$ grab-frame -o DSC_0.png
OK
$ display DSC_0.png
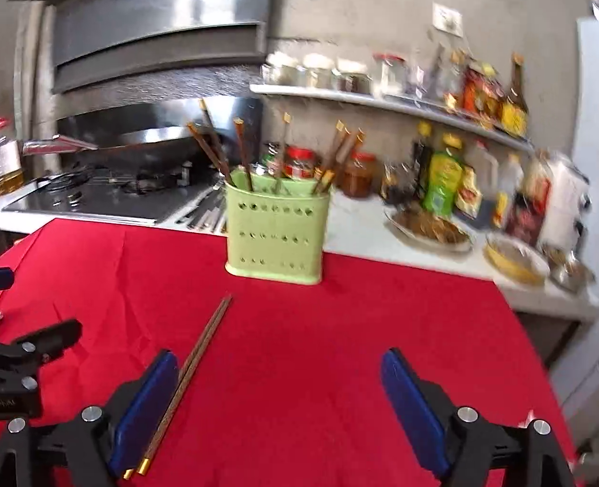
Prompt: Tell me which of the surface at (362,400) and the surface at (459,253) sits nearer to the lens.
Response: the surface at (362,400)

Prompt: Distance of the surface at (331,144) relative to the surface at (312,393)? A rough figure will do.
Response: approx. 745 mm

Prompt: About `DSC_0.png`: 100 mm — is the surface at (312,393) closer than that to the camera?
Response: no

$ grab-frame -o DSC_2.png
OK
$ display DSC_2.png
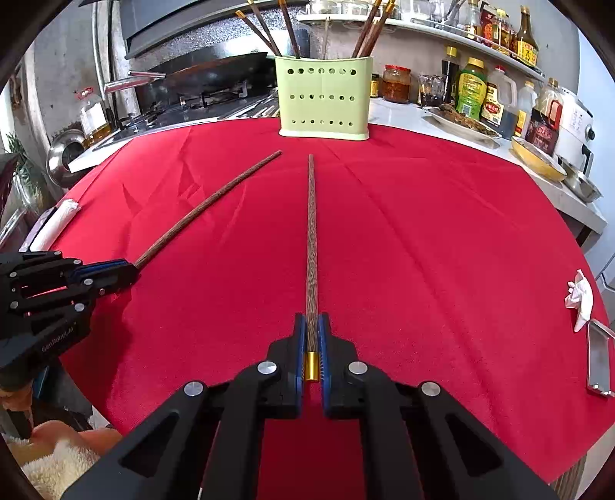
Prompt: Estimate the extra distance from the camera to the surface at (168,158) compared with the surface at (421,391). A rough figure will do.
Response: approx. 259 mm

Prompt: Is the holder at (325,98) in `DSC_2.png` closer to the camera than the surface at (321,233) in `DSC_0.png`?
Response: yes

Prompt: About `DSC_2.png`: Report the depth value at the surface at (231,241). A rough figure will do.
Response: approx. 182 mm

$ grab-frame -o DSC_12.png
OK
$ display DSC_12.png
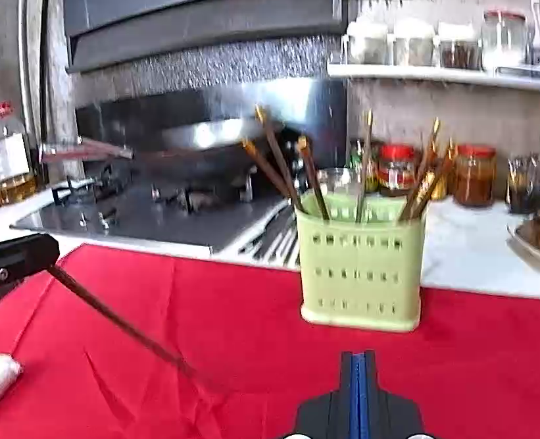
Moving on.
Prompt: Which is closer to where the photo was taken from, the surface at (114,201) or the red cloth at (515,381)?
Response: the red cloth at (515,381)

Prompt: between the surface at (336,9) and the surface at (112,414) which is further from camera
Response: the surface at (336,9)

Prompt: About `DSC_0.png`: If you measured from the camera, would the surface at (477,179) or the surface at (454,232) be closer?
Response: the surface at (454,232)

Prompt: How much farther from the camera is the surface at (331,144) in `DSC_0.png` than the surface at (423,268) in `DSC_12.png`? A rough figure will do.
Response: 285 mm

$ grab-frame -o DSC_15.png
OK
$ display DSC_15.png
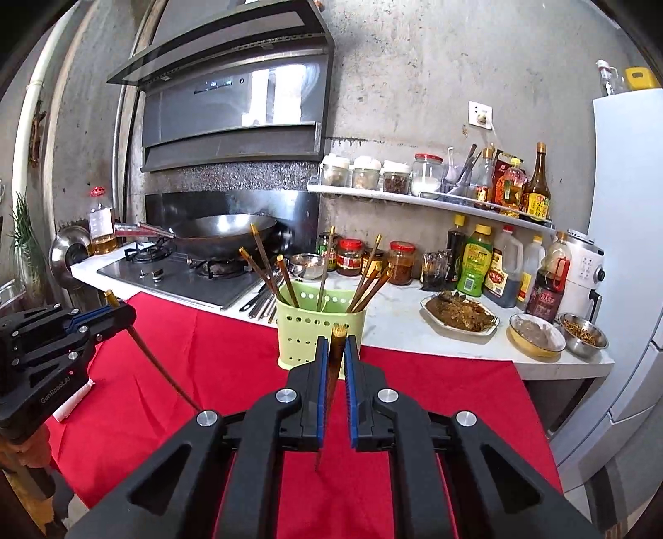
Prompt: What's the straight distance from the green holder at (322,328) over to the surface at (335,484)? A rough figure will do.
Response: approx. 228 mm

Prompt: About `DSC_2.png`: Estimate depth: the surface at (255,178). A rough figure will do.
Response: approx. 246 mm

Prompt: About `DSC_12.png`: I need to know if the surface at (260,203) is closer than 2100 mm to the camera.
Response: yes

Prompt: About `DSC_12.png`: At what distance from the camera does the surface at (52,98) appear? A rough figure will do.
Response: approx. 1313 mm

